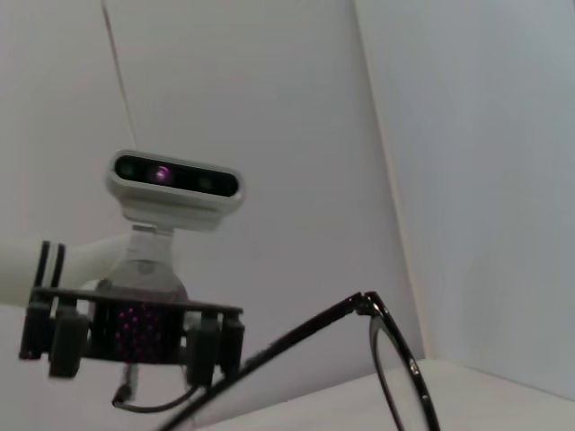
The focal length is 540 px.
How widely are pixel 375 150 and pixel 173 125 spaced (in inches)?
11.70

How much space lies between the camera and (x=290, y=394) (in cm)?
76.8

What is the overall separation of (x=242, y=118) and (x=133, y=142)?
0.490ft

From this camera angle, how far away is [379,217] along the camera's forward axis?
0.821 meters

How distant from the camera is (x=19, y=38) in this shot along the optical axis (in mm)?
663

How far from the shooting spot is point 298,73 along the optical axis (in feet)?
2.548

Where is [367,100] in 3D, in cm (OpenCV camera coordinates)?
(10.9, -17.3, 80.8)

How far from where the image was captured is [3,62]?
0.660 meters

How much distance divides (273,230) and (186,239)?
4.85 inches

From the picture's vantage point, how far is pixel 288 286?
780 mm

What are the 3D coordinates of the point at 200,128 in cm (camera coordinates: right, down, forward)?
(-12.6, -11.9, 73.7)

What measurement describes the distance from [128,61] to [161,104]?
0.065m

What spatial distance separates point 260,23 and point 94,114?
248 millimetres

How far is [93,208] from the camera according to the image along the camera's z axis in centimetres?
69.9

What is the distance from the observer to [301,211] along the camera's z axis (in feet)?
2.572

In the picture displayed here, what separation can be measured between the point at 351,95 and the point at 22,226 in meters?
0.477

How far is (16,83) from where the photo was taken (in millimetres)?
665

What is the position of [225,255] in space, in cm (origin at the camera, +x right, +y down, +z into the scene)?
(-9.5, 5.4, 75.3)
